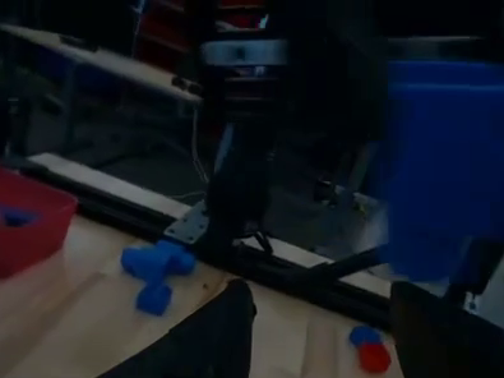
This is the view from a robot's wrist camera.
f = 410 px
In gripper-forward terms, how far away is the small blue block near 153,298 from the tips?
32.6 centimetres
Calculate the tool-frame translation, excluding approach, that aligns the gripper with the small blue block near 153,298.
left: 16.8 centimetres, then down: 18.1 centimetres
